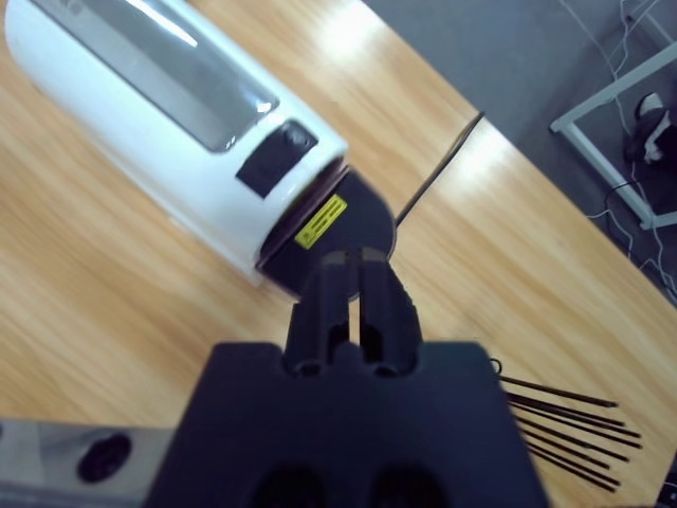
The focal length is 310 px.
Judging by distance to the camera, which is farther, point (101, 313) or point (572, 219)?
point (572, 219)

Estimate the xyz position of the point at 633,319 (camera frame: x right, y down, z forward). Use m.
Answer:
(0.466, 0.081, 0.505)

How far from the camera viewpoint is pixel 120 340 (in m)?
0.33

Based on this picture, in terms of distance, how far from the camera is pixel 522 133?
1.49 meters

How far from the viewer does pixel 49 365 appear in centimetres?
30.5

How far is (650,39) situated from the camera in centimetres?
191.1

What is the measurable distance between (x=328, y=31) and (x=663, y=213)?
6.806 feet

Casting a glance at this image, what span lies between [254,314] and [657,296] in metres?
0.66

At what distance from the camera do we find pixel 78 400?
1.008 ft

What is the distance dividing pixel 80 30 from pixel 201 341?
0.28m

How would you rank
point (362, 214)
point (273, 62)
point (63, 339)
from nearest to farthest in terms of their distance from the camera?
point (362, 214) → point (63, 339) → point (273, 62)

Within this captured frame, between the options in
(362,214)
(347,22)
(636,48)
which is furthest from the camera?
(636,48)

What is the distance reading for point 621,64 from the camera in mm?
1776

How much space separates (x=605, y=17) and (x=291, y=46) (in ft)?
8.14

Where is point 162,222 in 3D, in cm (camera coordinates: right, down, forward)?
(-20.8, -5.2, 35.2)

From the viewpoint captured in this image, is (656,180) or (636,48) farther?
(636,48)

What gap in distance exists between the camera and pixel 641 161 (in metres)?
1.61

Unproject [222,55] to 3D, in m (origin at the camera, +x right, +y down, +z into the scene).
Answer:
(-0.070, -0.119, 0.174)

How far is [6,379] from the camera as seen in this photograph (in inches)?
11.57

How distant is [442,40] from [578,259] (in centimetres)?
142.9

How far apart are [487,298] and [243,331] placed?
1.072 ft

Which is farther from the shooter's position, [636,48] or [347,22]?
[636,48]

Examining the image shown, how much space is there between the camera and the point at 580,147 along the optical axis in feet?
4.95
